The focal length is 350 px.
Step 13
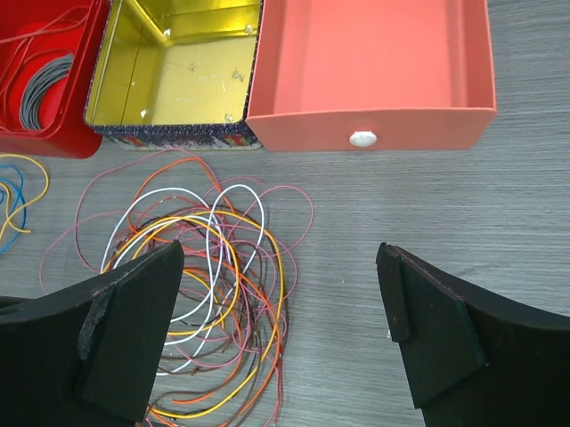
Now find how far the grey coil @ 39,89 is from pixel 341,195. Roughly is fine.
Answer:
I get 39 centimeters.
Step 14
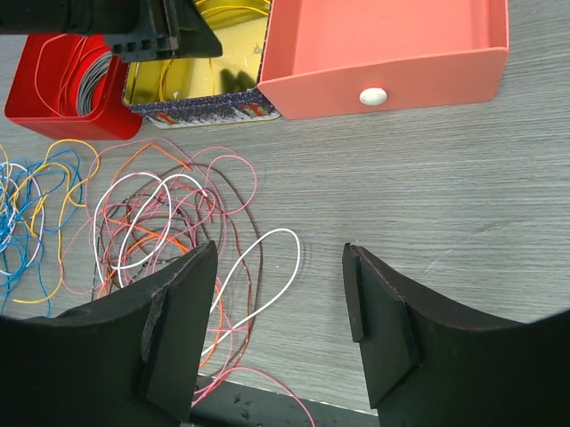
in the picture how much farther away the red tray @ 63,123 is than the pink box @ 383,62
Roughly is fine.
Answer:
Depth difference is 16 centimeters.
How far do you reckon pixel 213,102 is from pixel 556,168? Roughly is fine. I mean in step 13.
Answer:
Around 31 centimeters.
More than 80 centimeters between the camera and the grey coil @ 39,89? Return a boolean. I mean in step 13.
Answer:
false
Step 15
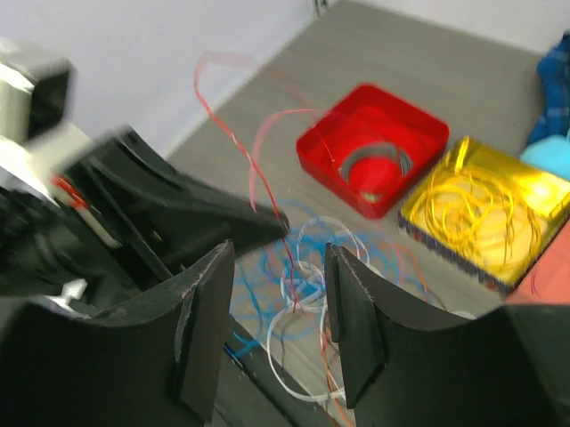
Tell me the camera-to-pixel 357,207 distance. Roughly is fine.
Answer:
Approximately 54 centimeters.
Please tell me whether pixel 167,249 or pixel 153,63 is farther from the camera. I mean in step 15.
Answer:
pixel 153,63
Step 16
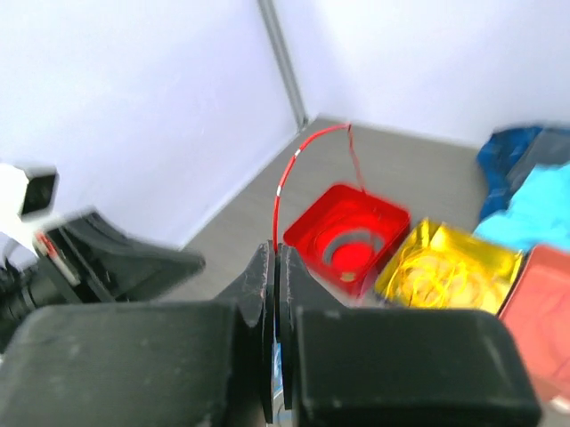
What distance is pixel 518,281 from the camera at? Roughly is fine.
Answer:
49 centimeters.
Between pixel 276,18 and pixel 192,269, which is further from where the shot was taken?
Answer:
Pixel 276,18, it's more distant.
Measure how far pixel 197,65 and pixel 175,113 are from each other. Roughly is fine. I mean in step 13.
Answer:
approx 6 centimeters
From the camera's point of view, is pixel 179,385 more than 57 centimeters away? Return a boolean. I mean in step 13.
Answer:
false
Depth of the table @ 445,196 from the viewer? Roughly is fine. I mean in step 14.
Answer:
28 centimeters or so.
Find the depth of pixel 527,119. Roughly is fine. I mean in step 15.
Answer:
Somewhere near 57 centimeters.
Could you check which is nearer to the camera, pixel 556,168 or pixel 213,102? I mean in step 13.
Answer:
Pixel 556,168 sits closer.
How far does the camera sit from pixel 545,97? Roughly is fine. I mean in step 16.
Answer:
Somewhere near 61 centimeters.
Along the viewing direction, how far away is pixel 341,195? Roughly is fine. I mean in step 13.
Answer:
Around 31 centimeters.
